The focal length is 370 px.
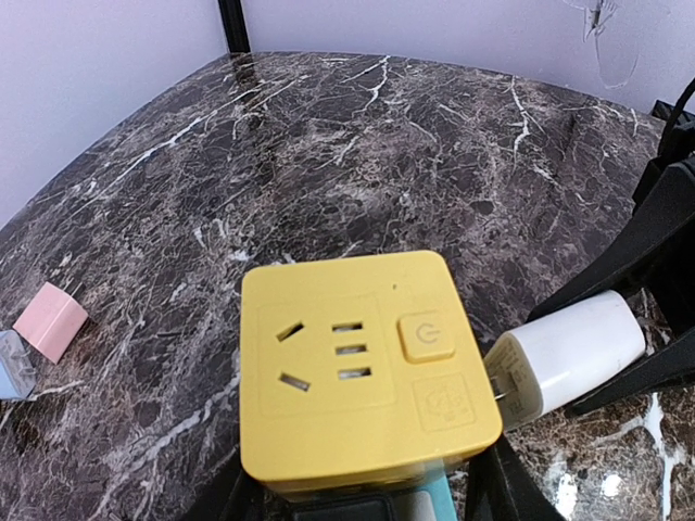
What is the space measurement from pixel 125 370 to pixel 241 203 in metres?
0.147

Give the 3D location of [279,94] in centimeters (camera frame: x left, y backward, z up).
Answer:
(6.8, -40.2, 19.5)

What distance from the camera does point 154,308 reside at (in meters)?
0.215

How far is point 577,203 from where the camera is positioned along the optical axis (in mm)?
243

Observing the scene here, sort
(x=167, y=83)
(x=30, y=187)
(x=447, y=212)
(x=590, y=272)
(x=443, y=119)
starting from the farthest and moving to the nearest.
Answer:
(x=167, y=83)
(x=30, y=187)
(x=443, y=119)
(x=447, y=212)
(x=590, y=272)

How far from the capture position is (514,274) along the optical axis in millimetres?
208

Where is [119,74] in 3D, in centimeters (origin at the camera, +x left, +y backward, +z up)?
(31.8, -43.1, 27.3)

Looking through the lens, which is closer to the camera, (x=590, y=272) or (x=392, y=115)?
(x=590, y=272)

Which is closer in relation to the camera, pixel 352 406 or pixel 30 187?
pixel 352 406

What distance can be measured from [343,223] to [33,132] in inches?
16.53

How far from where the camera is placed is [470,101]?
1.175 ft

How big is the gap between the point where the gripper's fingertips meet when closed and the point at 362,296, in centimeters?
4.5

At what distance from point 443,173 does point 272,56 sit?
38.9 cm

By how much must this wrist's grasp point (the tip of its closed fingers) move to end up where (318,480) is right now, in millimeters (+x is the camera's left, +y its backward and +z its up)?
(7, 22, 8)

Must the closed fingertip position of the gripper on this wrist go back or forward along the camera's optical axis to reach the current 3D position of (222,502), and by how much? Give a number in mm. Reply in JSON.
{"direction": "back", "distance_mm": 23}

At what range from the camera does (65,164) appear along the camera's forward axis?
1.306ft

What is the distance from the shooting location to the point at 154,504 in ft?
0.451

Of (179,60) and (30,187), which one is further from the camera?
(179,60)

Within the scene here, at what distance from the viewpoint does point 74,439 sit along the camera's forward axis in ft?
0.519

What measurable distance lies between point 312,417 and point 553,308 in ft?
0.267

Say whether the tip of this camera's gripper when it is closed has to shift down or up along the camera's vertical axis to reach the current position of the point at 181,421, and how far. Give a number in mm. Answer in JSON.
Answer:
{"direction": "down", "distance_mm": 27}

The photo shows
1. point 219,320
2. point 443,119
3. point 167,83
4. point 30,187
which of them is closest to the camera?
point 219,320

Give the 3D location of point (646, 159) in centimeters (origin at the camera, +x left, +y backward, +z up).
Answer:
(-31.3, -27.8, 10.5)

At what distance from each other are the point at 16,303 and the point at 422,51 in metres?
0.604

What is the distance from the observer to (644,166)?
0.888 ft

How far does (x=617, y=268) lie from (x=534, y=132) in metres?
0.270

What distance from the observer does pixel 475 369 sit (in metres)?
0.083
